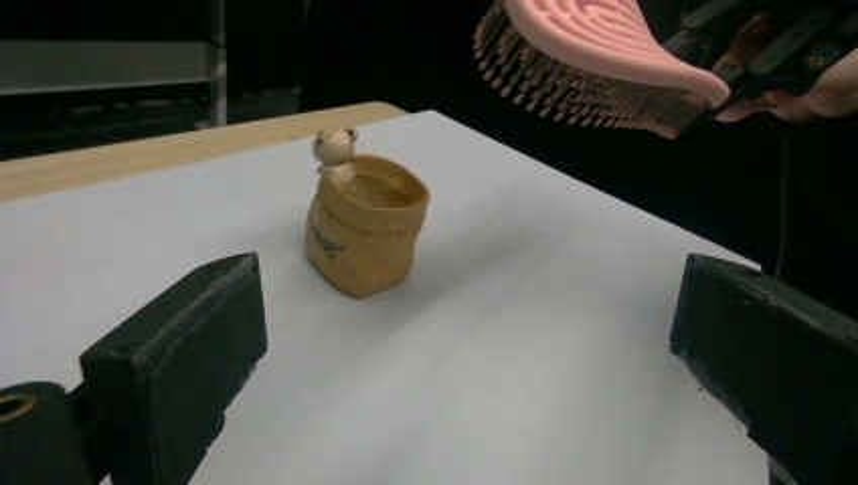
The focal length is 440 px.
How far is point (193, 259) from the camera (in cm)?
30.4
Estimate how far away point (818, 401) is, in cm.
6.3
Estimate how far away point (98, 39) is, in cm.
139.2
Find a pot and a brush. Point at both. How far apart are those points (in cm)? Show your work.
Pot: at (365, 235), depth ~ 28.4 cm
Brush: at (597, 61), depth ~ 13.9 cm
Difference across the image ~ 10.9 cm
Depth difference = 28.4 - 13.9 = 14.5 cm
Distance = sqrt(difference across the image**2 + depth difference**2) = sqrt(10.9**2 + 14.5**2) = 18.1 cm
